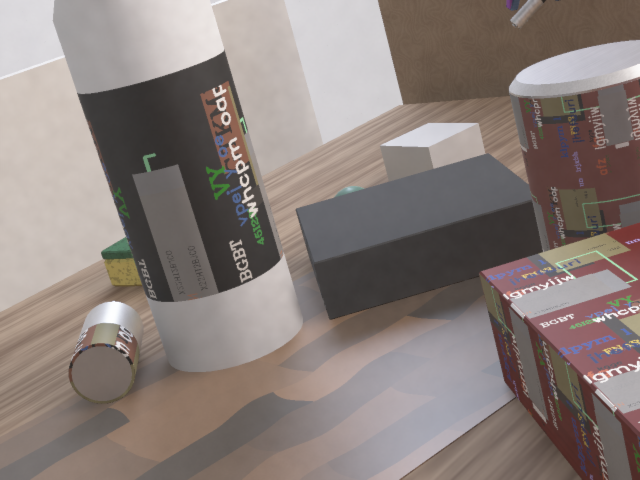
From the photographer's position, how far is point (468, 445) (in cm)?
40.8

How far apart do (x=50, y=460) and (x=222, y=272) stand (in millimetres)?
120

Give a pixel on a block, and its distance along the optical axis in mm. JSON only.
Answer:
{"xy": [431, 148], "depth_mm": 720}

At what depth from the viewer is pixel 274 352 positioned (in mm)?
541

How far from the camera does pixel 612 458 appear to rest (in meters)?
0.319

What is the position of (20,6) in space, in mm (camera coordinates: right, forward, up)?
(-895, 3168, 698)

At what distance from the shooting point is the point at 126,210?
1.722ft

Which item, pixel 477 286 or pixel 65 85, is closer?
pixel 477 286

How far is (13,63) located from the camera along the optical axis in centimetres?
319.4

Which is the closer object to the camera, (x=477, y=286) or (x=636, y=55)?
(x=636, y=55)

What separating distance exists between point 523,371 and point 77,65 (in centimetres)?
25.4

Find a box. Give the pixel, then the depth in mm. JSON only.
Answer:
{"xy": [418, 233], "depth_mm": 554}

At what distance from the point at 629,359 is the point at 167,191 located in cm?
25.5

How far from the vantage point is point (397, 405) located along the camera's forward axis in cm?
45.2

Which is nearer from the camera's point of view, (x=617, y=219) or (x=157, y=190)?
(x=617, y=219)

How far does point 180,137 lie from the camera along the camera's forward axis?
50.3cm

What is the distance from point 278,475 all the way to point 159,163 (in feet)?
0.542

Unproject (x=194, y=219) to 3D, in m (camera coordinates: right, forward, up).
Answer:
(-0.061, 0.514, 0.010)

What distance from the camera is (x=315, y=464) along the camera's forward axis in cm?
42.4
